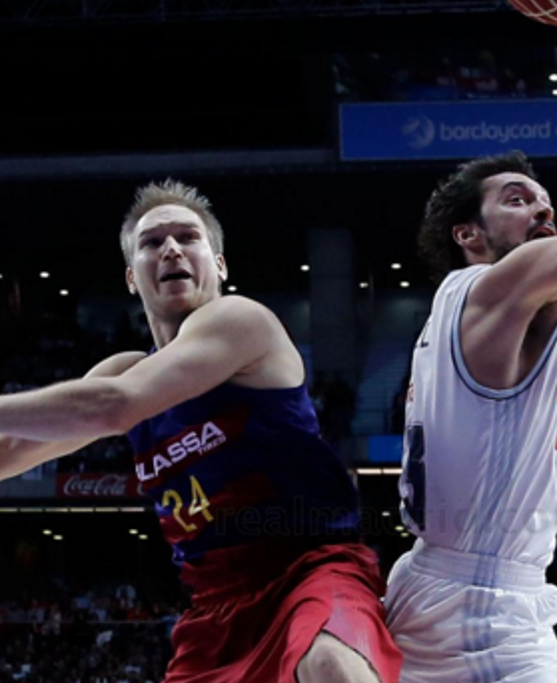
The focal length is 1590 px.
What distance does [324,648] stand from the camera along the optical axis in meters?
4.22

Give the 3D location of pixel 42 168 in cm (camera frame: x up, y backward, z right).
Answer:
(339, -3151, -463)

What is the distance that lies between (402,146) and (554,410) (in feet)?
84.4

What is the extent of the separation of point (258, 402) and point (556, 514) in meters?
0.98

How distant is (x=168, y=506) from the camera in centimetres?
494

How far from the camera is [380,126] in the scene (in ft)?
99.4

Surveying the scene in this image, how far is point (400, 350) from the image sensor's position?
1434 inches

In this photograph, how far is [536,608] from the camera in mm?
4630

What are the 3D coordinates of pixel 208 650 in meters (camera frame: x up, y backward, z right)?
(-0.93, -4.74, -0.21)

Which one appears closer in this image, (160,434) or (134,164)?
(160,434)

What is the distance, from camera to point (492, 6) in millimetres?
27974

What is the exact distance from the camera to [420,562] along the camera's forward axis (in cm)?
477

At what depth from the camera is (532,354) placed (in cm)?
474

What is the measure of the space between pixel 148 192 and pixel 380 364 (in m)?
30.9

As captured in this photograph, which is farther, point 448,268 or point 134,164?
point 134,164

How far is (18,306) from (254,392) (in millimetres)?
34052

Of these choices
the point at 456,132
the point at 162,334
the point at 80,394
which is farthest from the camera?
the point at 456,132

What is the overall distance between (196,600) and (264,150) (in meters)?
26.5

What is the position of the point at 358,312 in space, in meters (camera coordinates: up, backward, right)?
(0.64, -35.07, 1.77)

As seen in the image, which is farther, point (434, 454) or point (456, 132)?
point (456, 132)

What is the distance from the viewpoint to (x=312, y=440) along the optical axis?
16.1 feet

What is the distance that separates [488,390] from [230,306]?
81cm

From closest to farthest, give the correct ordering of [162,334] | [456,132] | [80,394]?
[80,394] < [162,334] < [456,132]
